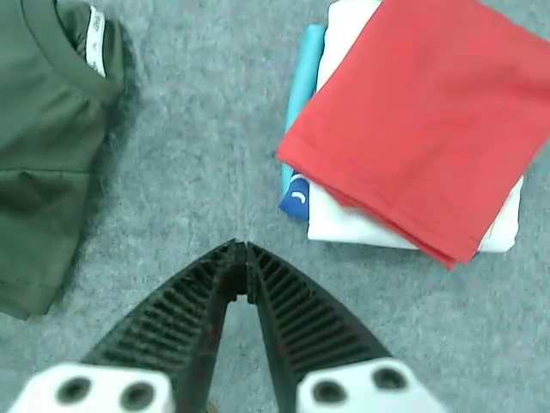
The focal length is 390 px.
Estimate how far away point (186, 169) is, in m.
0.297
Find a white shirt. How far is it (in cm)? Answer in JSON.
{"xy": [362, 230], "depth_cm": 27.7}
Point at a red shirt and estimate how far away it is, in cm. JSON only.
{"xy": [420, 120], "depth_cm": 26.5}
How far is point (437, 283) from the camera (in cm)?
33.3
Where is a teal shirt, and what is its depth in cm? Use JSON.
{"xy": [303, 86], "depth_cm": 30.3}
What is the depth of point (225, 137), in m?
0.303
